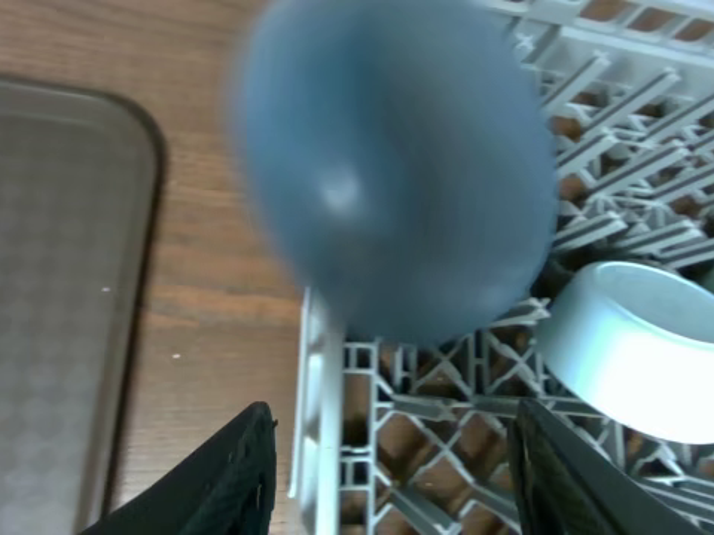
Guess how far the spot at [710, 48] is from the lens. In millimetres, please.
349 millimetres
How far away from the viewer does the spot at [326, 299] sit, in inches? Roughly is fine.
8 inches
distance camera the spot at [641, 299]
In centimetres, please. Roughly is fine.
25 centimetres
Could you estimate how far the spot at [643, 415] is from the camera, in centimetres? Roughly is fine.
23 centimetres
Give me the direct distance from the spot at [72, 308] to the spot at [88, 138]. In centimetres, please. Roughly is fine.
11 centimetres
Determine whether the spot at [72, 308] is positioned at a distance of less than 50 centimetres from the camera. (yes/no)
Yes
